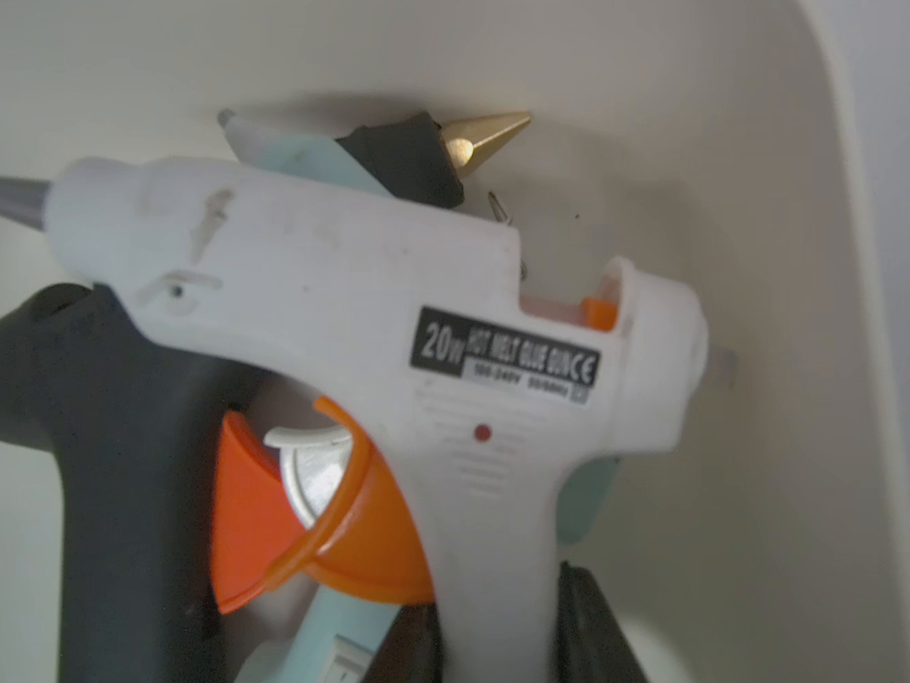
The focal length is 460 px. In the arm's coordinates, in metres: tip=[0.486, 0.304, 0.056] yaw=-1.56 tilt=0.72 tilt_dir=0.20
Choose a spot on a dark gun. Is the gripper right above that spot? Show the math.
Dark gun: pixel (114, 466)
Spot straight below the gripper: (472, 583)
Offset right in the image ~ -0.082 m
Offset up in the image ~ 0.020 m
Image right, in the arm's axes = (cos(yaw), sin(yaw)) = (cos(-1.56), sin(-1.56)) = (0.011, -1.000)
Image up, in the arm's axes = (-sin(yaw), cos(yaw)) = (1.000, 0.011)
Move = offset right * image right + offset up * image up = -0.082 * (0.011, -1.000) + 0.020 * (1.000, 0.011) = (0.019, 0.082) m
Goal = tip + move = (0.486, 0.304) + (0.019, 0.082) = (0.505, 0.386) m
Distance to move = sqrt(0.019**2 + 0.082**2) = 0.084 m
Lined up (within 0.02 m)? 0.084 >= 0.02, so no
